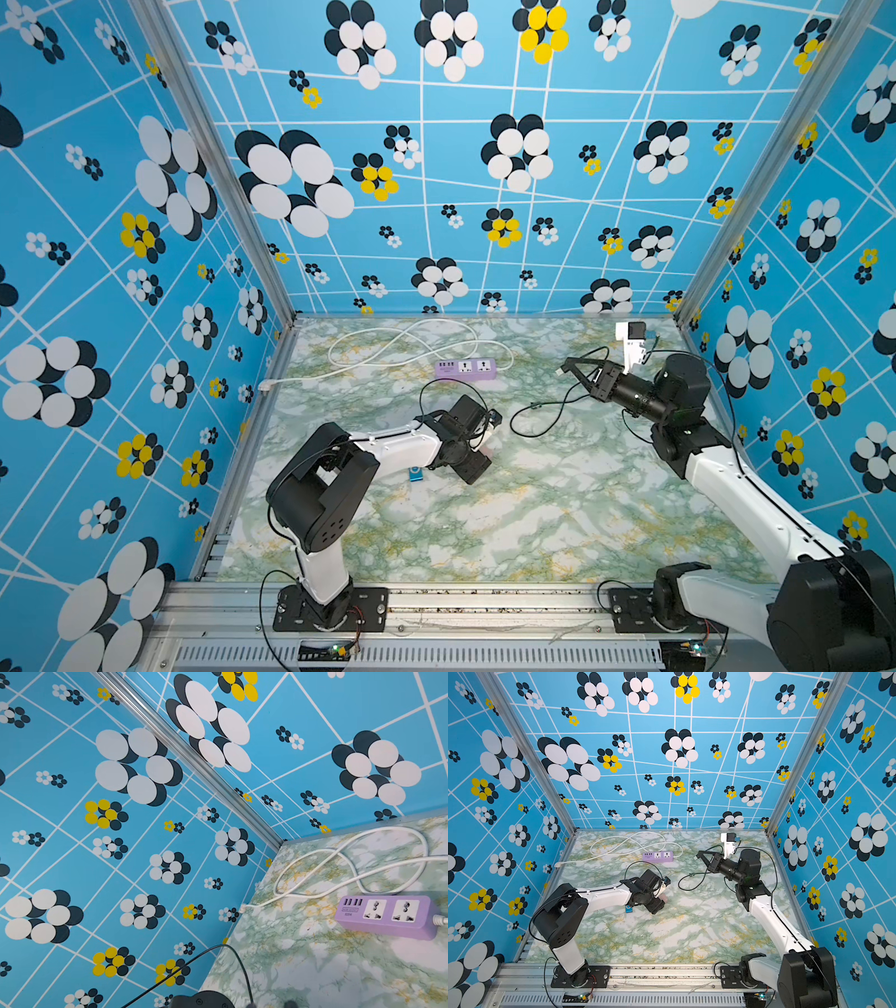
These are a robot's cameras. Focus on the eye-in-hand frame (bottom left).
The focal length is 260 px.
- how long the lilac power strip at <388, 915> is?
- 15.0 cm
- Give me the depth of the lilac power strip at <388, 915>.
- 38.6 cm
